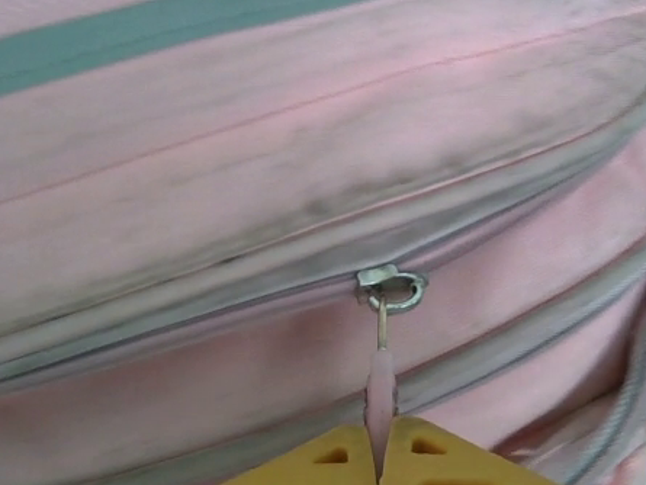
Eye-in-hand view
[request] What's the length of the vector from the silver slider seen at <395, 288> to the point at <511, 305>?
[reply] Approximately 29 mm.
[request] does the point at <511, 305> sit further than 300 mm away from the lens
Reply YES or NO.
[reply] NO.
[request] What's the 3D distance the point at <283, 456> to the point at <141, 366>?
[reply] Approximately 41 mm.
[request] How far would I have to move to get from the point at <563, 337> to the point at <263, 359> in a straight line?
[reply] Approximately 64 mm.
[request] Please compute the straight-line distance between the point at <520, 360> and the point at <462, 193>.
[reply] Approximately 39 mm.
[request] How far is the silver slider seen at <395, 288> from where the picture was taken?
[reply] Approximately 104 mm.
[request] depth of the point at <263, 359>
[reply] Approximately 112 mm.
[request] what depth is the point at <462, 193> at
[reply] Approximately 105 mm.
